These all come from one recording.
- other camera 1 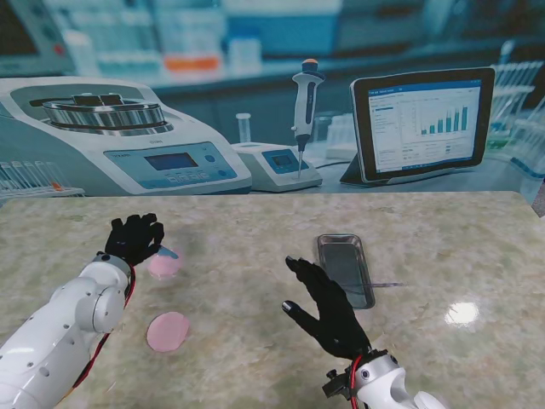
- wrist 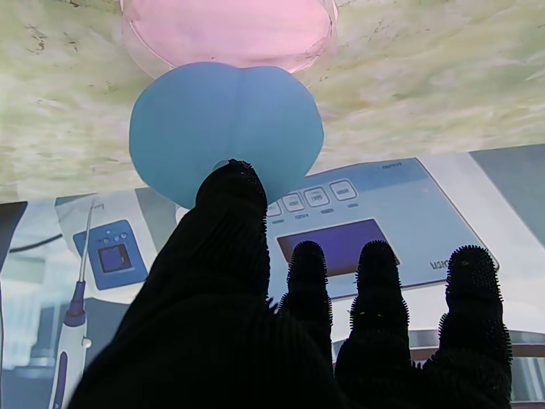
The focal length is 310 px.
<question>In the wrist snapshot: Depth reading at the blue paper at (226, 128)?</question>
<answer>14.0 centimeters</answer>
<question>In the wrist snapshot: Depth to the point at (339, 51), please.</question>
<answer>14.4 centimeters</answer>
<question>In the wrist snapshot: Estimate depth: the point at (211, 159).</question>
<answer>13.4 centimeters</answer>
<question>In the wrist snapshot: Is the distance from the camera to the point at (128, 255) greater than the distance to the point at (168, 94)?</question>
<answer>Yes</answer>
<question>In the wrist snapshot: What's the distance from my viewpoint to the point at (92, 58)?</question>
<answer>14.7 centimeters</answer>
